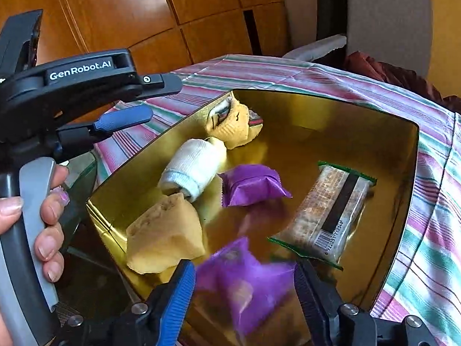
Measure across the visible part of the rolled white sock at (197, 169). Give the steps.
True size ≈ 4.9 cm
Endpoints: (173, 154), (212, 179)
Size in the image = √((212 - 173)² + (179 - 154)²) = 46 px
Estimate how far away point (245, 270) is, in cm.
14.3
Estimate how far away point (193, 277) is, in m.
0.117
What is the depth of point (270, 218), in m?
0.209
